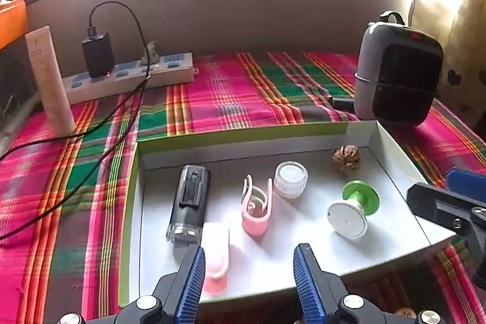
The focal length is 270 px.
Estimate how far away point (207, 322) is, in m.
0.150
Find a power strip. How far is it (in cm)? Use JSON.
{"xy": [175, 69], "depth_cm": 36.1}
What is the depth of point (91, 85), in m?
0.339
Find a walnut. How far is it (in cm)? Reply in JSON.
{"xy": [345, 158], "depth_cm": 22.6}
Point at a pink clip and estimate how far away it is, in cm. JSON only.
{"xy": [257, 204], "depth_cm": 20.4}
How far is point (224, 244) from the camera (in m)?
0.165
